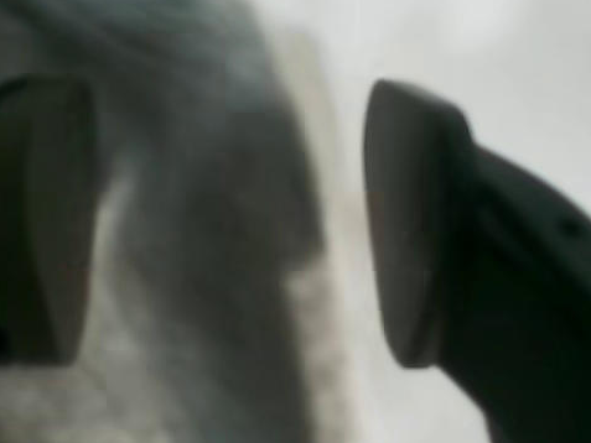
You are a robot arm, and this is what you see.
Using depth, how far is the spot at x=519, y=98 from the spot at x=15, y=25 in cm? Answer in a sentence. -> The direct distance between the spot at x=519, y=98 and the spot at x=15, y=25 works out to 8.8 cm.
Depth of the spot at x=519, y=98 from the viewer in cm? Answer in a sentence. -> The spot at x=519, y=98 has a depth from the camera of 12.3 cm.
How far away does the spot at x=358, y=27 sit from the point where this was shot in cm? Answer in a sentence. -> The z-distance from the camera to the spot at x=358, y=27 is 12.0 cm.
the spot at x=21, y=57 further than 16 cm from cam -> no
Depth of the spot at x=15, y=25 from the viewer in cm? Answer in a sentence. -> Along the camera's viewing axis, the spot at x=15, y=25 is 10.6 cm out.
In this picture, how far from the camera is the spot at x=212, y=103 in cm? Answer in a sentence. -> The picture puts the spot at x=212, y=103 at a depth of 11.0 cm.
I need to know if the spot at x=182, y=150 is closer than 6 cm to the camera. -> no
